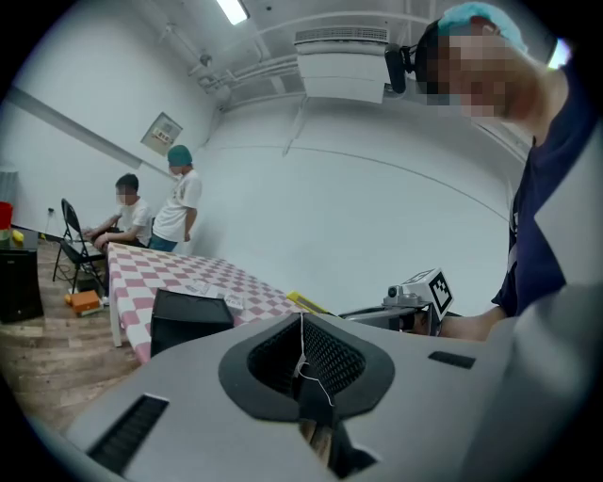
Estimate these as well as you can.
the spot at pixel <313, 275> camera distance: 111.7 centimeters
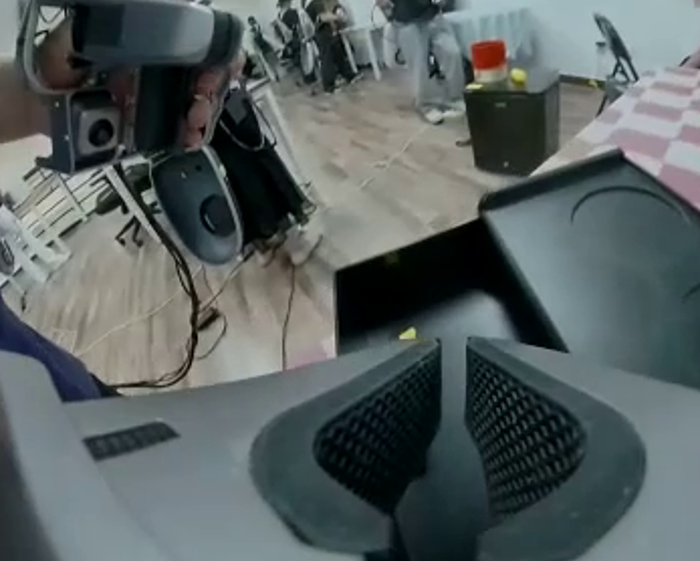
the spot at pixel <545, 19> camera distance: 156.5 centimeters
